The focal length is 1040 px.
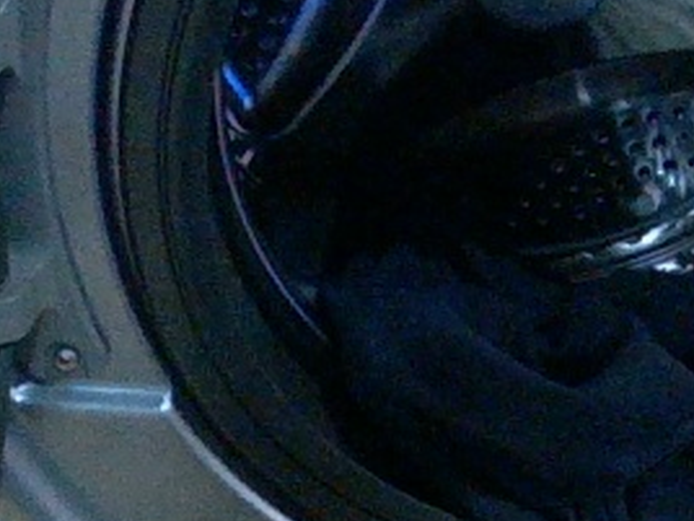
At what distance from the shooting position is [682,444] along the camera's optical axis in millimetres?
407

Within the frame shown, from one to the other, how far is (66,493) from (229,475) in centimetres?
6.1

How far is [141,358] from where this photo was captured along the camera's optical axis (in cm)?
35.4

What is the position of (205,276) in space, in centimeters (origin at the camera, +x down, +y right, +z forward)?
(0.6, -4.9, 35.7)

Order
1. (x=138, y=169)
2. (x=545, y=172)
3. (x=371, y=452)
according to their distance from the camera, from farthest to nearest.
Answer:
(x=545, y=172)
(x=371, y=452)
(x=138, y=169)

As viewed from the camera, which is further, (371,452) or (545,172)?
(545,172)

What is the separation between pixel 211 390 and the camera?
0.368 meters

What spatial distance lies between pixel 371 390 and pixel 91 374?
123 millimetres

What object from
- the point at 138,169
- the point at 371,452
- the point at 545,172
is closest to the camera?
the point at 138,169

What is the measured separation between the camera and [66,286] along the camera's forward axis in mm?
337

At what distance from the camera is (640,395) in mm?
407

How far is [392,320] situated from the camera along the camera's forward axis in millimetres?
449

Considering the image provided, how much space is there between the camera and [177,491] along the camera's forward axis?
37.9cm

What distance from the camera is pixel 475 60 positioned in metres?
0.751

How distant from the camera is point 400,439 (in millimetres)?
422

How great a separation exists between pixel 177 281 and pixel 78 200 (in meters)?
0.045

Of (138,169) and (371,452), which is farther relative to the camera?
(371,452)

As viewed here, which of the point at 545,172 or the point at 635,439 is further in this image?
the point at 545,172

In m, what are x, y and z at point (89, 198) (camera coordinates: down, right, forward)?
(-0.019, -0.080, 0.323)

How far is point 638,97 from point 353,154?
20.8cm

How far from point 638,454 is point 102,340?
209mm

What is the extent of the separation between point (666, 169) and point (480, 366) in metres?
0.418

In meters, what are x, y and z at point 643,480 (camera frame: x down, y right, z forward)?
(0.087, 0.117, 0.403)
